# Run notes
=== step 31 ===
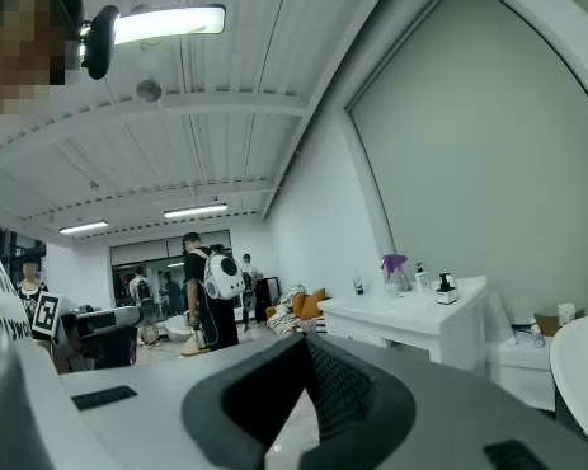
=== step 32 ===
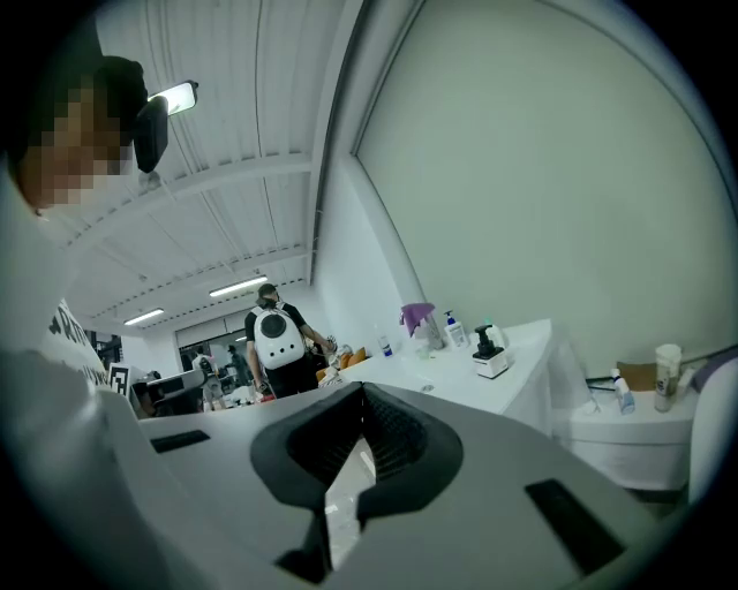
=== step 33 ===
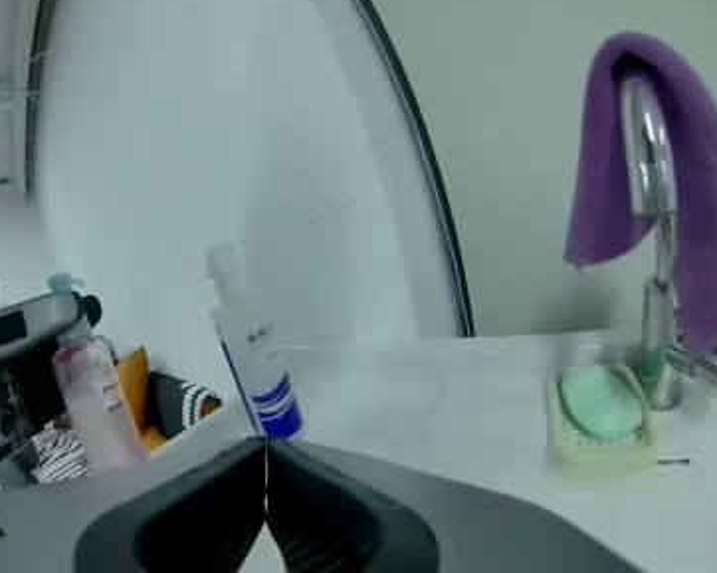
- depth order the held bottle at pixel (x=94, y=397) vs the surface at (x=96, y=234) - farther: The surface at (x=96, y=234).
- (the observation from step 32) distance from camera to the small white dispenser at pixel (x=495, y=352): 0.39 m.
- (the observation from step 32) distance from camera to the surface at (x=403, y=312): 0.85 m.
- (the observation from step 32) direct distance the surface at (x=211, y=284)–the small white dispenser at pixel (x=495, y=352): 4.35 m.
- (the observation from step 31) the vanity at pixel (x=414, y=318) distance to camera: 0.64 m.
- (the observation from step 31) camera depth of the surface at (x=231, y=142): 2.48 m.
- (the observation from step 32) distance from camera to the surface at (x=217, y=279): 2.70 m.
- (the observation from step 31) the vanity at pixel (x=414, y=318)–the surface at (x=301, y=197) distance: 2.19 m.
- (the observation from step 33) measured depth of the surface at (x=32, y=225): 1.85 m.
